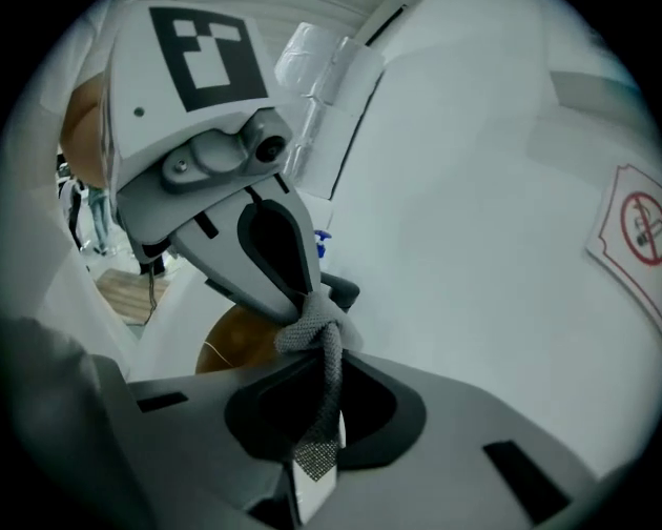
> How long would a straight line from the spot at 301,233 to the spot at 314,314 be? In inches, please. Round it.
Approx. 2 inches
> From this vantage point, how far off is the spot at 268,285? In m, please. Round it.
Approx. 0.09 metres
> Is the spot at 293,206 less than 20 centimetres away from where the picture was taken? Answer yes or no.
Yes
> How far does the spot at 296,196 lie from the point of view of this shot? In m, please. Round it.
Approx. 0.11 metres
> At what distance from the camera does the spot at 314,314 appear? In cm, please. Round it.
Approx. 11 centimetres
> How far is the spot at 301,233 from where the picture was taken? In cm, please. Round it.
Approx. 11 centimetres
